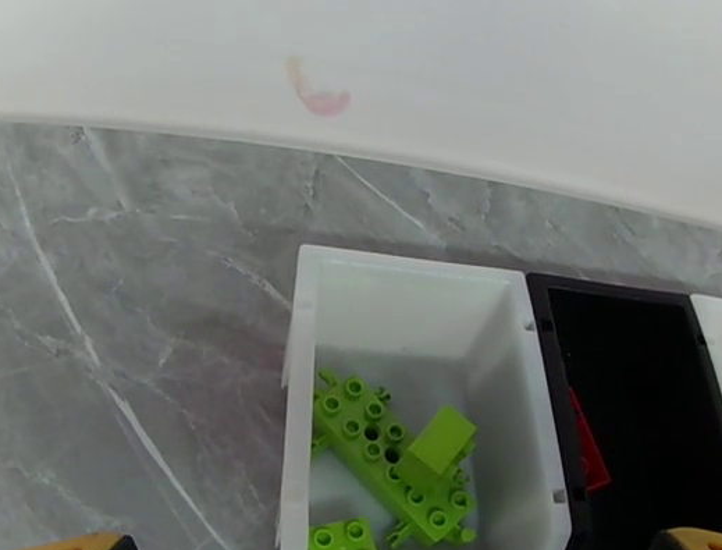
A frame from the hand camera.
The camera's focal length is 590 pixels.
- Which lies at a shorter distance from the camera: the spot at (580, 373) or the black tray @ (616, 305)?
- The black tray @ (616, 305)
- At what distance from the camera does the spot at (241, 194) appear?
- About 40.8 cm
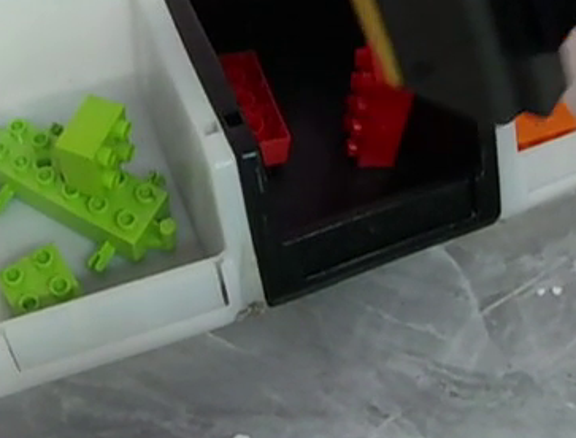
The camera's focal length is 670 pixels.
- Which lies at a shorter distance from the camera: the spot at (111, 81) or the spot at (100, 184)?
- The spot at (100, 184)
- At what distance from the camera does the spot at (3, 330) appear?
- About 24.0 cm
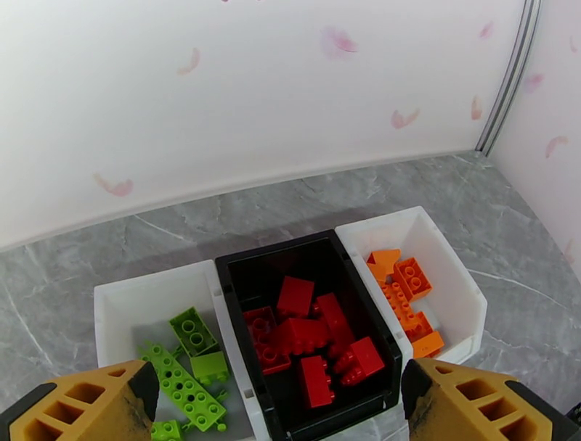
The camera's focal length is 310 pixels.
- Which lies at a shorter distance from the camera: the spot at (139, 133) or the white tray @ (451, 268)?
- The white tray @ (451, 268)
- At what distance from the camera does the black tray @ (291, 249) appear?
- About 28.7 cm
